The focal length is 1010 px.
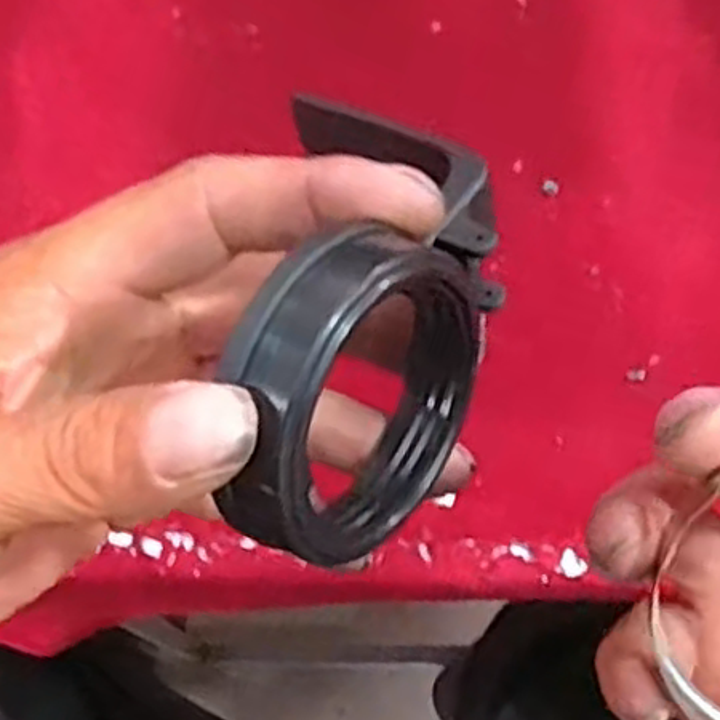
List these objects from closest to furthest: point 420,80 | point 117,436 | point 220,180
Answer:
point 117,436 < point 220,180 < point 420,80

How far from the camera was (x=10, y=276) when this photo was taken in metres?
0.210

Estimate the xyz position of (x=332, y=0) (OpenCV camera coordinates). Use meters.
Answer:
(-0.014, -0.172, 0.501)

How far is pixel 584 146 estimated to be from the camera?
0.482 metres

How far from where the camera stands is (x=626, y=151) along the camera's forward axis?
18.98 inches

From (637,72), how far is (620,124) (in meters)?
0.030

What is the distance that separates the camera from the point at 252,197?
0.692 ft

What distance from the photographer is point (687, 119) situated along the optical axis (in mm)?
488

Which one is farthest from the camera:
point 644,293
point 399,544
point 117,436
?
point 644,293

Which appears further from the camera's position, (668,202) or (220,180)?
(668,202)

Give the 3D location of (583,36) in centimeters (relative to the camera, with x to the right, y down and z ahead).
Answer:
(10.8, -15.6, 50.3)

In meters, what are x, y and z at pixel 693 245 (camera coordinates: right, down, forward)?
(0.150, -0.051, 0.458)

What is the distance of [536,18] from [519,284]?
0.145 meters

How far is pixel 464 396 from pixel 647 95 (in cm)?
30.9

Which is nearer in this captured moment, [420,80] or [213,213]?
[213,213]

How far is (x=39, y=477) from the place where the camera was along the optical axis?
17.6cm

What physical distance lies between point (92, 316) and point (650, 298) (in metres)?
0.296

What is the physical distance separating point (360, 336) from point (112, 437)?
8.6 cm

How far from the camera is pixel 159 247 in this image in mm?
213

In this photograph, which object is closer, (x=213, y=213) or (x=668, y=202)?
(x=213, y=213)

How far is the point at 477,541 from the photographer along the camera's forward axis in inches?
15.89

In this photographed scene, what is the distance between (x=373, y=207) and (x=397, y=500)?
2.65 inches

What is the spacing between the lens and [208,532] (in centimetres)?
40.0
